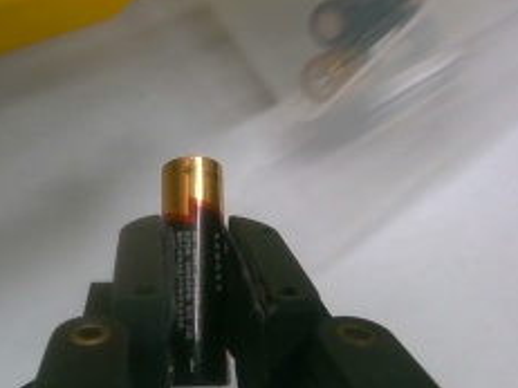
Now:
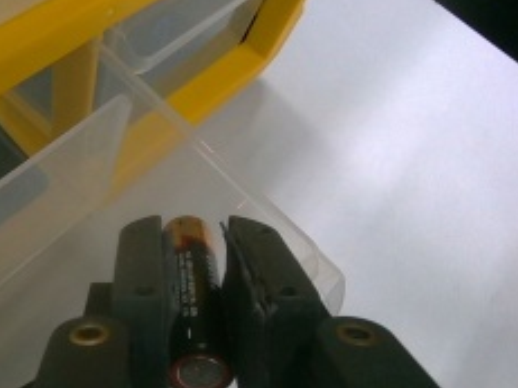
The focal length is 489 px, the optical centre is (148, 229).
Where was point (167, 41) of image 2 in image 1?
out of view
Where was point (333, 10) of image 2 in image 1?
out of view
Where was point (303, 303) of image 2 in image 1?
on the gripper
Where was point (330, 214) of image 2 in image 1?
out of view
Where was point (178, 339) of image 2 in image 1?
on the gripper
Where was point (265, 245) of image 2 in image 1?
on the gripper
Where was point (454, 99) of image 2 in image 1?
out of view
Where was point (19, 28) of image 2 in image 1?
out of view
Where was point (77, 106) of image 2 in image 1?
out of view
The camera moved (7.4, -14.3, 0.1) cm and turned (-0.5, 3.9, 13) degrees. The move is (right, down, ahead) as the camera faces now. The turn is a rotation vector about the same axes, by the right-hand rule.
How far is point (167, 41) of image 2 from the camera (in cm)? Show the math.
Same point in image 1: out of view, so can't triangulate
Depth ≈ 14.5 cm
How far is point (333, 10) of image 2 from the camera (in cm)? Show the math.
Same point in image 1: out of view, so can't triangulate
Depth ≈ 30.6 cm
